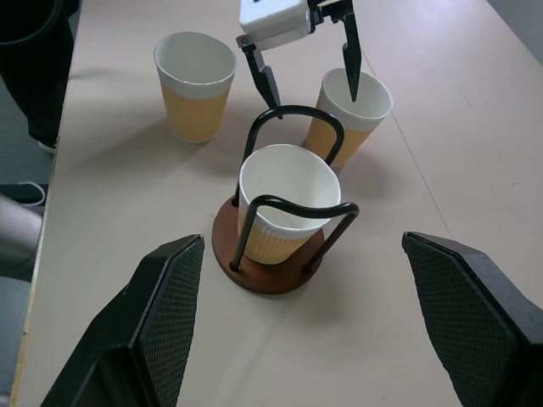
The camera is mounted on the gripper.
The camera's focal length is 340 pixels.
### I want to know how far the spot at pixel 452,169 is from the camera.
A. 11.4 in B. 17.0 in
B

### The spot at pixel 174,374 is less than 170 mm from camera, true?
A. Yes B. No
A

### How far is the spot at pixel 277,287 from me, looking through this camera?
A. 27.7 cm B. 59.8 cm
A

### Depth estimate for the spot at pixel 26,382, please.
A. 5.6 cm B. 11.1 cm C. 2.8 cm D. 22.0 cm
D

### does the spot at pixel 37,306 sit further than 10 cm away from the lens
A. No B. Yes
B

